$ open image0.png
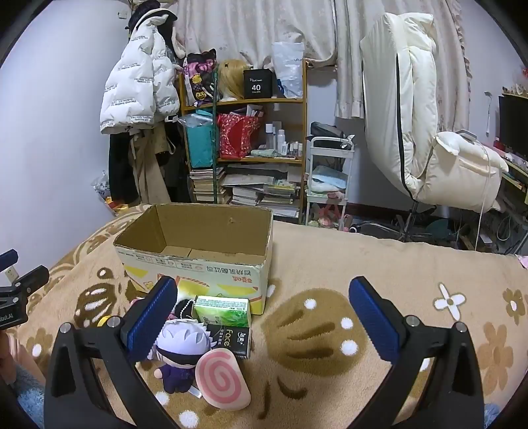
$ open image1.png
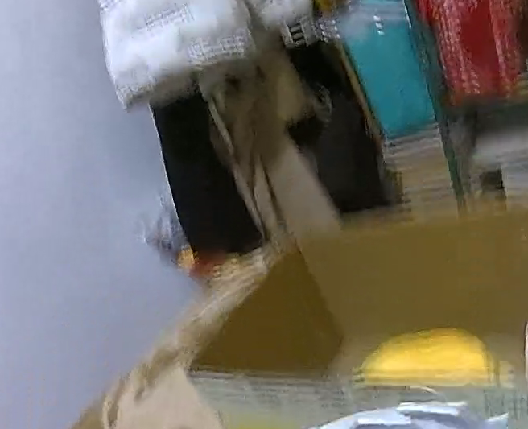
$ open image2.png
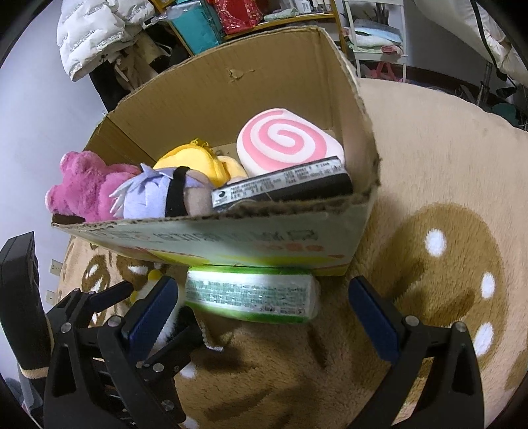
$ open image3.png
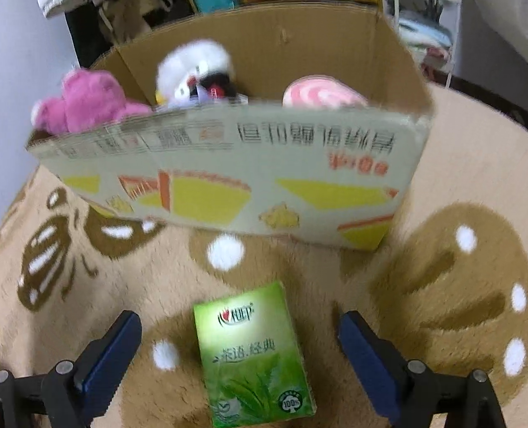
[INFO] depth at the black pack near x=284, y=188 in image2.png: 87 millimetres
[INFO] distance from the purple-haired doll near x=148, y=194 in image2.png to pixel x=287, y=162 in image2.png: 80 millimetres
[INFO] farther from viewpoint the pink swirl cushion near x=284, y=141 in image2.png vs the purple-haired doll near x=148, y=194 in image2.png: The pink swirl cushion
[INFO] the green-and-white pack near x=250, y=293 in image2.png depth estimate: 99 millimetres
